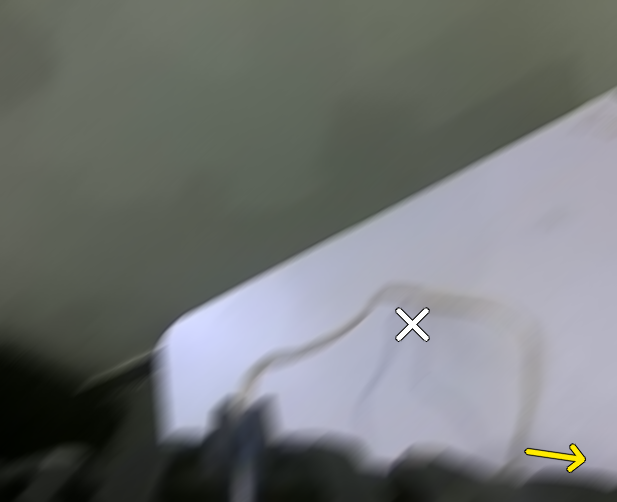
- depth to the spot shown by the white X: 279 mm
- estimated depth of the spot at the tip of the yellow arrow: 202 mm
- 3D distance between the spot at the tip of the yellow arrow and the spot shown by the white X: 113 mm
